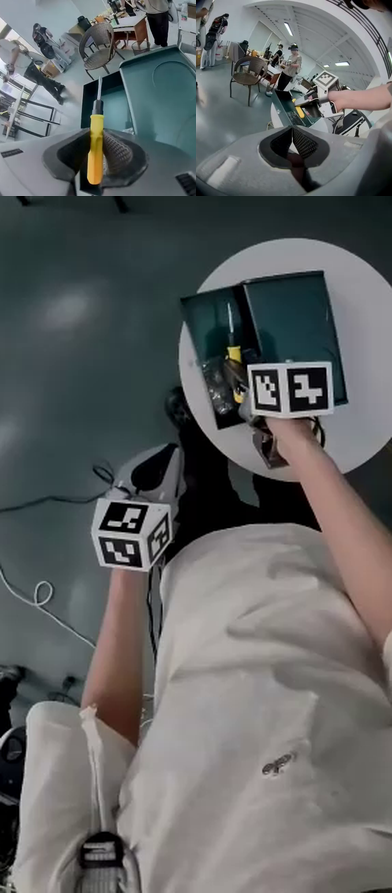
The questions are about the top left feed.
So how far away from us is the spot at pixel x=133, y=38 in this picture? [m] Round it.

Measured from the camera, the spot at pixel x=133, y=38 is 1.09m away.

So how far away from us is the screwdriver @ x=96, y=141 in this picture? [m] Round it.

Measured from the camera, the screwdriver @ x=96, y=141 is 0.10m away.

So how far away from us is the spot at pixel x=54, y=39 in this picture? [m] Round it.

Measured from the camera, the spot at pixel x=54, y=39 is 2.37m away.

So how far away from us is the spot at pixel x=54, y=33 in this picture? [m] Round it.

Measured from the camera, the spot at pixel x=54, y=33 is 2.26m away.

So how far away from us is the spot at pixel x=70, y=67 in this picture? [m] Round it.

Measured from the camera, the spot at pixel x=70, y=67 is 2.22m away.

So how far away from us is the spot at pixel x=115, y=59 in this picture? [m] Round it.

Measured from the camera, the spot at pixel x=115, y=59 is 1.28m away.

